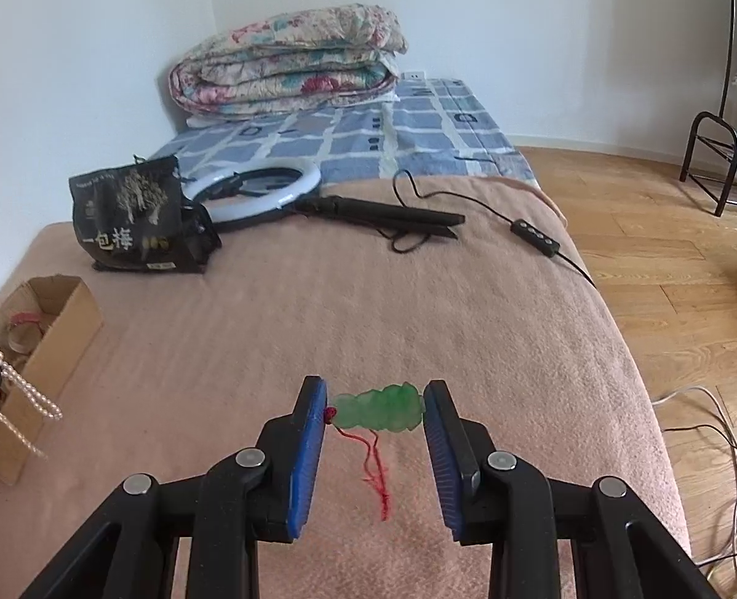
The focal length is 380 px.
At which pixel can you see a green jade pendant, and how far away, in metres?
[382,408], 0.133 metres

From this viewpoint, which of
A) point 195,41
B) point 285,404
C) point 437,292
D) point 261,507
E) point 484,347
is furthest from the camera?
point 195,41

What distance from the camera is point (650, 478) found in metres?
0.209

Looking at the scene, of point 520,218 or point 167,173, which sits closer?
point 167,173

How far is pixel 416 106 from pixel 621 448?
1.033 metres

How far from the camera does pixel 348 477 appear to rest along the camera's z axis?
24.8 cm

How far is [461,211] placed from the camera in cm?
49.3

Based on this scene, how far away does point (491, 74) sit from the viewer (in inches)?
52.51

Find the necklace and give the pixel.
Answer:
(29, 390)

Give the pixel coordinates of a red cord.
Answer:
(376,468)

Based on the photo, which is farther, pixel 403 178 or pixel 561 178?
pixel 561 178

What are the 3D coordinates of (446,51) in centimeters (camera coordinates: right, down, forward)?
(32.1, -101.7, 129.1)

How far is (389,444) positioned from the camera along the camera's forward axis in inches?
10.44

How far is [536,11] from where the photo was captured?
1.106 meters

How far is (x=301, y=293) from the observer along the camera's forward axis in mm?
401

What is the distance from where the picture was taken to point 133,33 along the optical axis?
76.7 cm

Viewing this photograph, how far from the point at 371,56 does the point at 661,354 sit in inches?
42.62

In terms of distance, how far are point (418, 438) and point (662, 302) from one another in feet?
2.890

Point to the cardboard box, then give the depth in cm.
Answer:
[53,336], 30.0 cm

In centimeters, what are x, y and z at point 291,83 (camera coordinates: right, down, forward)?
(-23.5, -65.3, 100.0)

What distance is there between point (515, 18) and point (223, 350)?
1619mm
